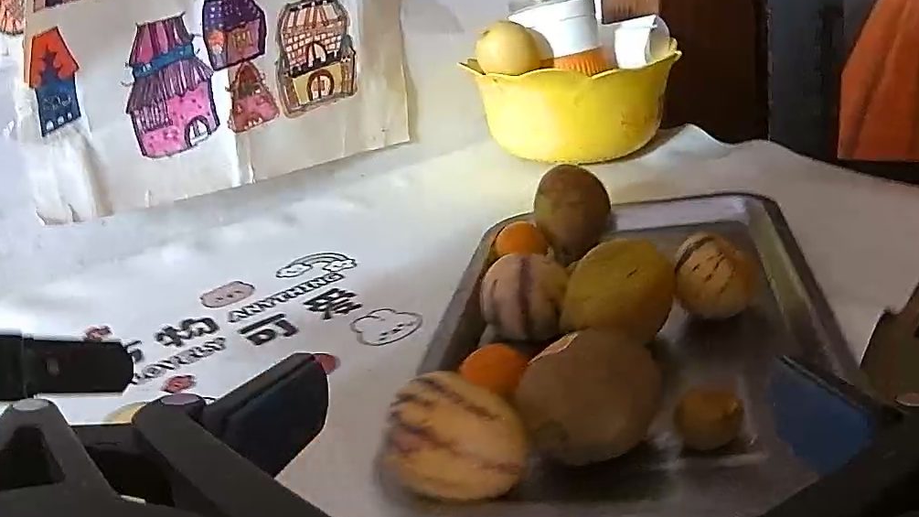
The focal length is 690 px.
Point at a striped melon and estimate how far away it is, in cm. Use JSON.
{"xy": [455, 442], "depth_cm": 22.6}
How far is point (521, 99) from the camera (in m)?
0.599
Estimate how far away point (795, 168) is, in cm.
59.4
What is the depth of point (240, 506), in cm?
6.2
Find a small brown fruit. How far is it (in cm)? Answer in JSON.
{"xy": [710, 417], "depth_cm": 25.7}
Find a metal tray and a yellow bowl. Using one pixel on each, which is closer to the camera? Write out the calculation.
Metal tray: pixel (668, 483), depth ≈ 24.4 cm
Yellow bowl: pixel (547, 115), depth ≈ 60.2 cm
Compare the depths: 24.4 < 60.2
Closer: metal tray
